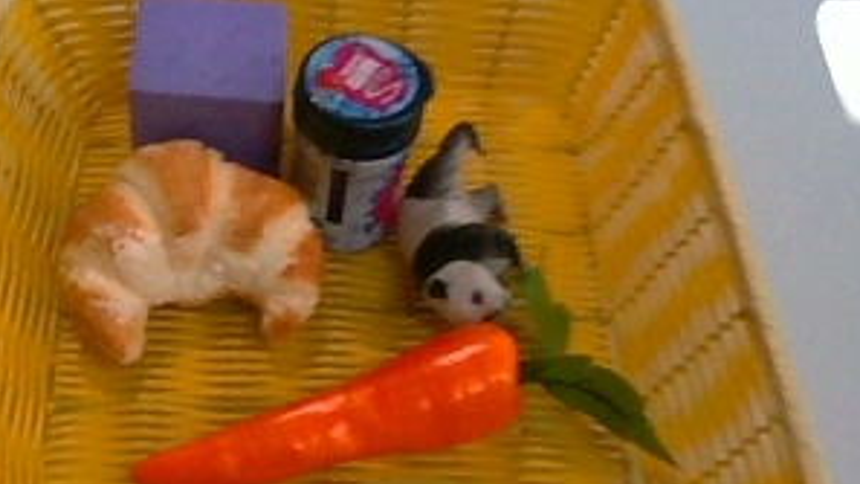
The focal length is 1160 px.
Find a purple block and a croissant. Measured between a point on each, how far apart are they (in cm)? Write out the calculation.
Purple block: pixel (209, 79), depth ~ 42.8 cm
Croissant: pixel (192, 244), depth ~ 41.8 cm
Difference across the image ~ 6.3 cm
Depth difference = 42.8 - 41.8 = 1.0 cm
Total distance = sqrt(difference across the image**2 + depth difference**2) = sqrt(6.3**2 + 1.0**2) = 6.4 cm
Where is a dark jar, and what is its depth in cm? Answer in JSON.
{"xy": [360, 134], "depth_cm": 40.2}
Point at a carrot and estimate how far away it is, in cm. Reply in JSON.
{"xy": [337, 424], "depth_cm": 39.6}
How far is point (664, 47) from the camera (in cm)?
46.7
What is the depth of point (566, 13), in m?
0.498
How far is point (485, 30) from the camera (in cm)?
50.1
